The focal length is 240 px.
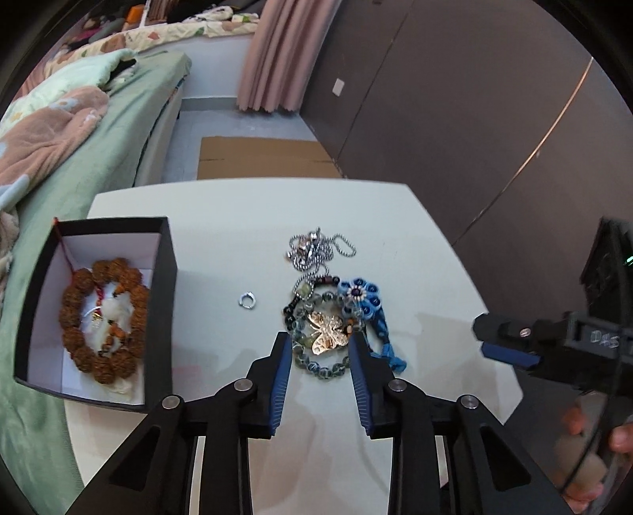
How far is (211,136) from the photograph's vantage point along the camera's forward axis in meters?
1.04

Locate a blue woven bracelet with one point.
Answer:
[370,305]

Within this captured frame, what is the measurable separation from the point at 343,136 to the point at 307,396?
118.5 centimetres

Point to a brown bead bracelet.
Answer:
[104, 321]

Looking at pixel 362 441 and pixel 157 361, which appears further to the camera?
pixel 362 441

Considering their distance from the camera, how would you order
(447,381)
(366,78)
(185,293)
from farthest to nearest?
(366,78) → (447,381) → (185,293)

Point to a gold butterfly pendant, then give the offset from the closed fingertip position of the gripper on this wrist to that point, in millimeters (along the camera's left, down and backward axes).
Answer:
[326,332], offset (-7, 8, -52)

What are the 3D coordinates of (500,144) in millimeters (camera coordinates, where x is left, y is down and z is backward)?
(-473, -340, -432)

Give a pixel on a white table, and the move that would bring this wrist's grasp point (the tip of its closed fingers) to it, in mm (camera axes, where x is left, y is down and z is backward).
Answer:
(237, 210), offset (80, -99, -96)

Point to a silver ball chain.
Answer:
(316,249)

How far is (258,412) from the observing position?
6.7 cm

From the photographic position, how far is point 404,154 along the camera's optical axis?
2.465 ft

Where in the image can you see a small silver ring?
[248, 301]

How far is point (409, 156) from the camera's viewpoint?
0.74m

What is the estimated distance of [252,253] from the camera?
0.20m

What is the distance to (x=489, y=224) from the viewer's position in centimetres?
52.5

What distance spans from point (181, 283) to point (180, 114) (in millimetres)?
1589

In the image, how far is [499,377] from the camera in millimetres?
207

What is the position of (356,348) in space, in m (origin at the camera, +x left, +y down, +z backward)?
(-0.017, 0.032, -0.103)

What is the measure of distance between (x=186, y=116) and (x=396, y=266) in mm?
1583

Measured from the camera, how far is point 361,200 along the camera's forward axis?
29.6cm

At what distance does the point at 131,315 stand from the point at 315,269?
0.16m

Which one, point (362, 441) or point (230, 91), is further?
point (230, 91)
